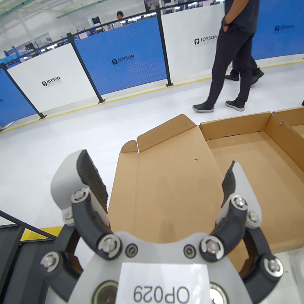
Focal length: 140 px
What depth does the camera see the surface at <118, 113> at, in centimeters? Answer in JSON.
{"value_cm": 239.1}
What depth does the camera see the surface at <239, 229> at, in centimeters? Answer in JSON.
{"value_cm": 6.5}
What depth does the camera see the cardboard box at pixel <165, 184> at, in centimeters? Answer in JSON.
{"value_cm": 31.8}
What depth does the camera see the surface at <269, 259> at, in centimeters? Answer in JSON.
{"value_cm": 5.6}
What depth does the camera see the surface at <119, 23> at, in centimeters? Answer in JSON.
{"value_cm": 222.2}
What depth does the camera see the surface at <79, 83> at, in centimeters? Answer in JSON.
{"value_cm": 286.6}
